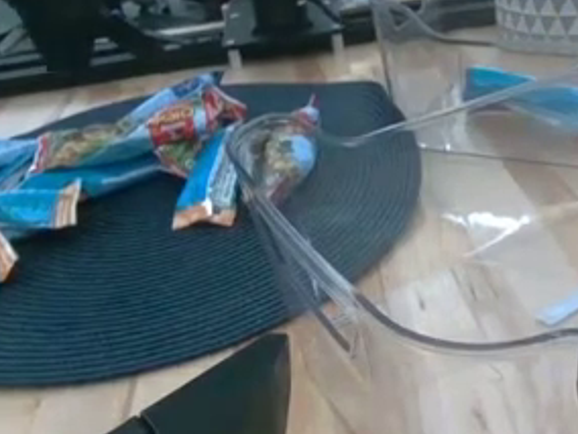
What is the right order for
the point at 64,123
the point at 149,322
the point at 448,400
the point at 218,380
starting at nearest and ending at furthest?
1. the point at 218,380
2. the point at 448,400
3. the point at 149,322
4. the point at 64,123

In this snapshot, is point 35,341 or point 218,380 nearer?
point 218,380

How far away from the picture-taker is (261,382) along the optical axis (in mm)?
86

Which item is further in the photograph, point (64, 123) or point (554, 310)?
point (64, 123)

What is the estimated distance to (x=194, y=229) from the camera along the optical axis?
419mm

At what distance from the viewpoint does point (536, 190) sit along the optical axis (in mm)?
394

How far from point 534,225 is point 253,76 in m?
0.370

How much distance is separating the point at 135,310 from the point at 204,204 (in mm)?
89

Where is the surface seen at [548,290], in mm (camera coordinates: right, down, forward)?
(130, 37, 314)

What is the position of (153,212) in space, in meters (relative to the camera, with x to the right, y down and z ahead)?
(-0.087, -0.002, 0.446)

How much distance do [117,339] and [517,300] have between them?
201mm

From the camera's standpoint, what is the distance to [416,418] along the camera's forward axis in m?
0.262

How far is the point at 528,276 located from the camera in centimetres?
32.6

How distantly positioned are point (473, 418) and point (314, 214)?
0.178 meters

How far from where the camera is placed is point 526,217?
14.58 inches

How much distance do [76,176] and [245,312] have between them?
181 mm

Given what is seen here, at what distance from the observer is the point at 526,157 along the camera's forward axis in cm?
42.5

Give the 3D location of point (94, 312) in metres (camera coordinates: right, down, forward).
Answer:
(-0.102, 0.051, 0.363)

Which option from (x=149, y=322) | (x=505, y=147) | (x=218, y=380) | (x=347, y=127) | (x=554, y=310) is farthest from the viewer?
(x=347, y=127)

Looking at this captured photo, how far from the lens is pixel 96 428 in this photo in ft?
0.968

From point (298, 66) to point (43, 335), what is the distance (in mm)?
402

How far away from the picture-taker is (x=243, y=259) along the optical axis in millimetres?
382
